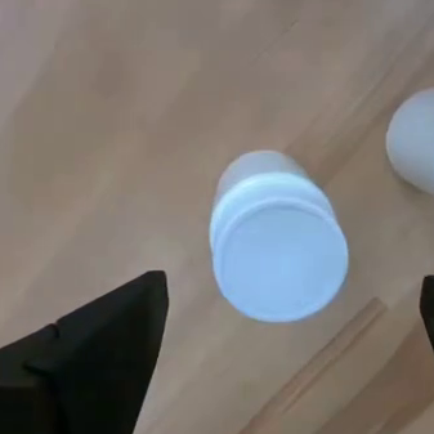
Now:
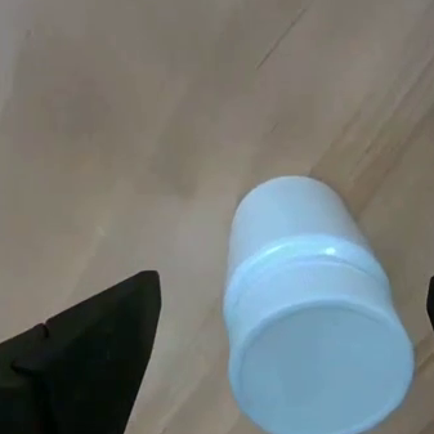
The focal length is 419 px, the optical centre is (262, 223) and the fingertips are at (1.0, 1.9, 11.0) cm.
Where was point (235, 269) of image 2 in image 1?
[219, 203]
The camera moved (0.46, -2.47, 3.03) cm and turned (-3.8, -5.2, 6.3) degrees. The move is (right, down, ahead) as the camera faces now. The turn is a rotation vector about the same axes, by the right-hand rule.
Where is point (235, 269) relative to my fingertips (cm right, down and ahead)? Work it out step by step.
Match in image 1: (219, 203)
Lens distortion: small
With the camera's turn undone = (219, 203) rotated by (3.8, 5.2, -6.3) degrees = (254, 178)
Parallax in y = 178 - 269 = -91 px
Pixels from centre = 178 - 223 = -45 px
Depth = (focal length * move down - pixels from centre * move ahead) / parallax = (419 * (-2.47) - (-45) * 3.03) / (-91) = (-1034.93 - (-136.35)) / (-91) = -898.58 / (-91) = 9.9 cm
Right of the camera = (x - centre x) * depth / focal length = (235 - 262) * 9.9 / 419 = -0.6 cm
Down from the camera = (y - centre y) * depth / focal length = (269 - 223) * 9.9 / 419 = 1.1 cm
From the fingertips = (right, down, depth) - fingertips = (-0.6, 1.1, 9.9) - (1.0, 1.9, 11.0) = (-1.6, -0.8, -1.1) cm
Would the fingertips close on that exact spot? maybe
